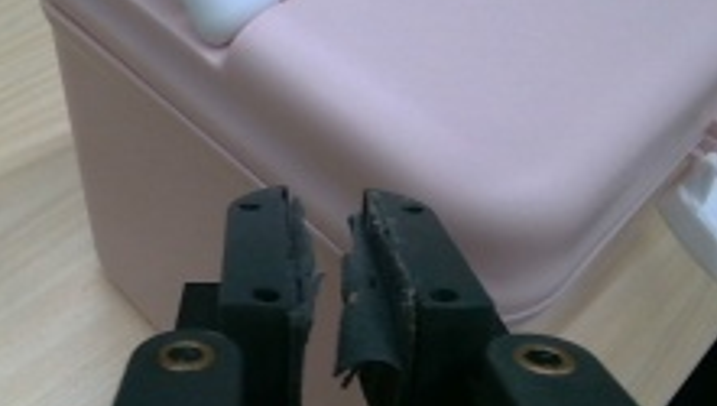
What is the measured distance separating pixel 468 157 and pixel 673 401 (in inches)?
7.76

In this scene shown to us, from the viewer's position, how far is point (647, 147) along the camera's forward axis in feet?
0.49

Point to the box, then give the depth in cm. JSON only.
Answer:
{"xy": [485, 69], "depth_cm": 14.4}

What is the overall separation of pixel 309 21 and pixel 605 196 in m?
0.07

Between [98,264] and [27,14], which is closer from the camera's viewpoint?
[98,264]

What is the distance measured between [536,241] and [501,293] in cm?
1.3

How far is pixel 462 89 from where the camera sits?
0.14 metres

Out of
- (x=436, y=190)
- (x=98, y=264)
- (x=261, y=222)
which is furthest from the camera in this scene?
(x=98, y=264)

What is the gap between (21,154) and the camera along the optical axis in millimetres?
299

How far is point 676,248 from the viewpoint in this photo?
0.33m

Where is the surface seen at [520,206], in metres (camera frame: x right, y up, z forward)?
(0.028, -0.001, 0.129)

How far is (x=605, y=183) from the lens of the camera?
0.14 metres

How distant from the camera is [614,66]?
0.500ft

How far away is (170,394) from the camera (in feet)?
0.21

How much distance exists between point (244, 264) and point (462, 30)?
0.282 ft

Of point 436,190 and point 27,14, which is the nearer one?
point 436,190

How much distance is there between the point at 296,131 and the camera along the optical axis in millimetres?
137

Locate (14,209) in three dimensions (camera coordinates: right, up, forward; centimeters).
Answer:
(-14.4, -0.3, 27.9)
